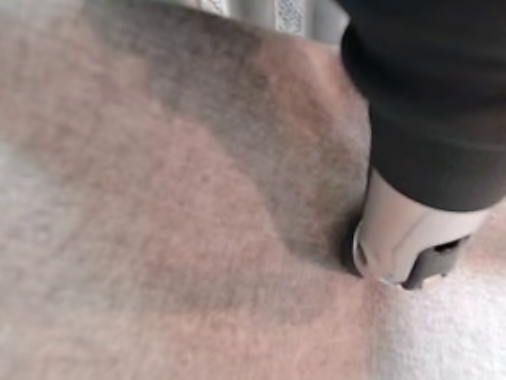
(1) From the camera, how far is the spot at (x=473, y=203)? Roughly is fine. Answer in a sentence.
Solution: Looking through the camera, the spot at (x=473, y=203) is about 0.06 m away.
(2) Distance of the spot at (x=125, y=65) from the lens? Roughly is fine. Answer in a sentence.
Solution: The spot at (x=125, y=65) is at a depth of 0.09 m.
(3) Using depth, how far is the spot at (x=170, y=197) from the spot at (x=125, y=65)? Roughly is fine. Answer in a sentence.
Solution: Taking depth into account, the spot at (x=170, y=197) and the spot at (x=125, y=65) are 0.03 m apart.
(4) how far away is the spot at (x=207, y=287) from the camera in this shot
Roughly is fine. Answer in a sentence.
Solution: The distance between the lens and the spot at (x=207, y=287) is 0.09 m.
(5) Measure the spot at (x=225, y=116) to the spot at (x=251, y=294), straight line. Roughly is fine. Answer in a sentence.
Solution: The distance of the spot at (x=225, y=116) from the spot at (x=251, y=294) is about 0.04 m.
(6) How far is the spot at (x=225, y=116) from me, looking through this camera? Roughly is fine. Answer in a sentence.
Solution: The distance between the lens and the spot at (x=225, y=116) is 0.10 m.
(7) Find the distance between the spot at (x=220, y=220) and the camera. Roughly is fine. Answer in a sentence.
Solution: The estimated depth of the spot at (x=220, y=220) from the camera is 0.10 m.
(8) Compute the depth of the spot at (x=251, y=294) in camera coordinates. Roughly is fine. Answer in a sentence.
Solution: In this image, the depth of the spot at (x=251, y=294) is roughly 0.10 m.
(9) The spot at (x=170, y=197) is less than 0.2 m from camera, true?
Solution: Yes.
